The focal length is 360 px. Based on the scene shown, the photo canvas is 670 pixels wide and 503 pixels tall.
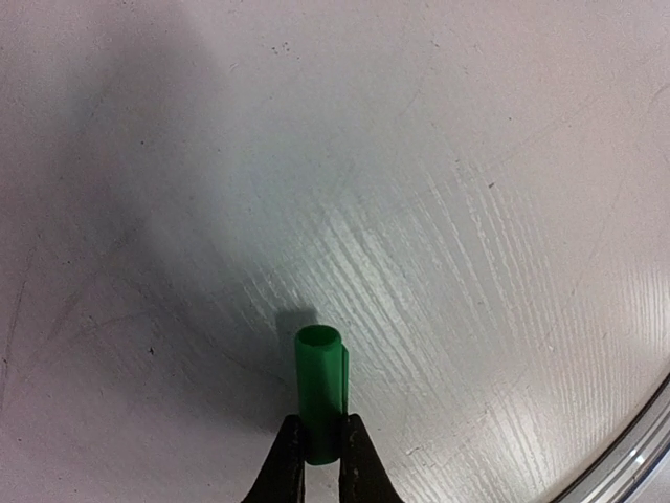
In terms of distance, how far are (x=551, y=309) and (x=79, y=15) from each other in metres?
0.177

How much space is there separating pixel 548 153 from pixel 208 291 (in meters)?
0.112

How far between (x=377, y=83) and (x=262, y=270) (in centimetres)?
5.7

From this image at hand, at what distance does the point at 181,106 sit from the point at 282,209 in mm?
36

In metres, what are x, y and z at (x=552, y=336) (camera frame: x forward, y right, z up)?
(0.111, 0.084, -0.034)

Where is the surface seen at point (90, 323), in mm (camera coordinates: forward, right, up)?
(81, -64, -21)

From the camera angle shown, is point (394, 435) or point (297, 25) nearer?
point (297, 25)

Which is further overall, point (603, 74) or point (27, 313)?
point (603, 74)

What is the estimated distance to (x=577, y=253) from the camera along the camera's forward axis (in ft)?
0.355

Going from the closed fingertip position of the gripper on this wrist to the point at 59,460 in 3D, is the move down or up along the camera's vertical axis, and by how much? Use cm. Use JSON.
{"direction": "down", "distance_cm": 2.2}

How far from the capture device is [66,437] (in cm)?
8.3

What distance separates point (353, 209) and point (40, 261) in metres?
0.087

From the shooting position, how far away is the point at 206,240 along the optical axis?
84 mm

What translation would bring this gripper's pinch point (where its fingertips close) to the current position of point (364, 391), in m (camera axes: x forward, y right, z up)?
(0.005, 0.011, 0.009)

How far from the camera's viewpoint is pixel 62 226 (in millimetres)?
76

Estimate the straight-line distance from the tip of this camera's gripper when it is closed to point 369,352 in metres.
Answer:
0.025

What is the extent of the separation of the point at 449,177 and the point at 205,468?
0.377 ft

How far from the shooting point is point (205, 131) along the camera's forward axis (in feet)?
0.264

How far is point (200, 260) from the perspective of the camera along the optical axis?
0.085m

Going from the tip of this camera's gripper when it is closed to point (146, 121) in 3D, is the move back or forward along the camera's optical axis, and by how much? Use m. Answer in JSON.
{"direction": "back", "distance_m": 0.017}

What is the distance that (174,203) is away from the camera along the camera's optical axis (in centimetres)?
8.1

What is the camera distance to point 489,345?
105mm

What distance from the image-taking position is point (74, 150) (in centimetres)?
7.4

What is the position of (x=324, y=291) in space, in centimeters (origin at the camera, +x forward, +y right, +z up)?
(9.2, 0.0, -1.2)
